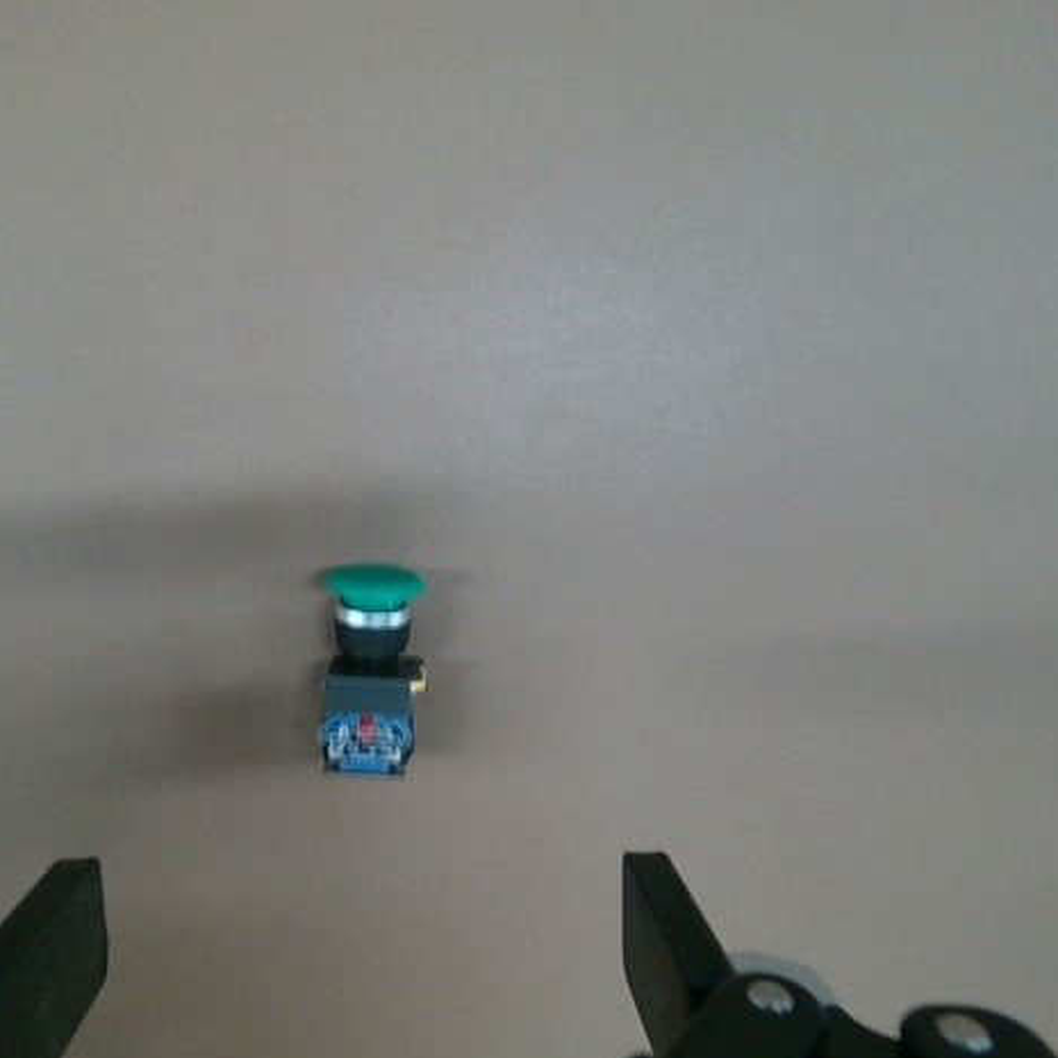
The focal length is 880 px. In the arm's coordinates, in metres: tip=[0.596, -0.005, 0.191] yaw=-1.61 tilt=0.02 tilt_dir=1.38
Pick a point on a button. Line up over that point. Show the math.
Button: at (374, 670)
Spot straight below the gripper: (397, 656)
Error right in the picture: about -0.009 m
Error up in the picture: about -0.005 m
Picture right, in the arm's axes = (cos(yaw), sin(yaw)) = (cos(-1.61), sin(-1.61)) = (-0.039, -0.999)
Picture up, in the arm's axes = (-sin(yaw), cos(yaw)) = (0.999, -0.039)
Move = error right * picture right + error up * picture up = -0.009 * (-0.039, -0.999) + (-0.005) * (0.999, -0.039) = (-0.005, 0.009) m
Target = tip + move = (0.596, -0.005) + (-0.005, 0.009) = (0.591, 0.004) m
Distance to move = sqrt((-0.005)^2 + 0.009^2) = 0.010 m
Lined up to begin with (within 0.02 m)? 0.010 < 0.02, so yes
